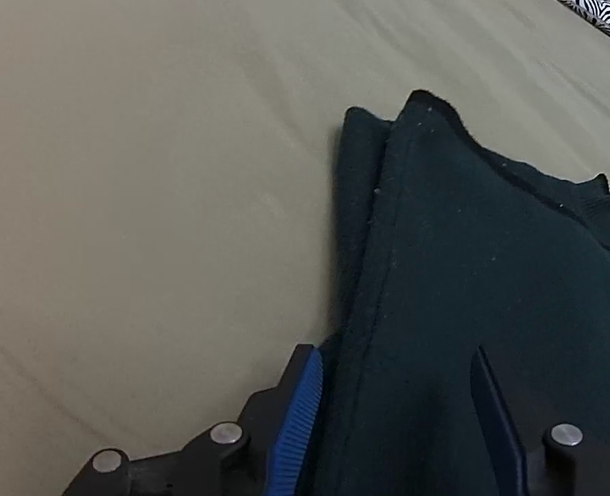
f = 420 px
the dark green garment at (530, 350) depth (from camera) (millimetres)	154
distance from camera to the spot at pixel (121, 216) (millimetres)	154
depth to the spot at pixel (469, 29) (millimetres)	399
farther one between the bed at (120, 111) and the spot at pixel (490, 85)	spot at pixel (490, 85)
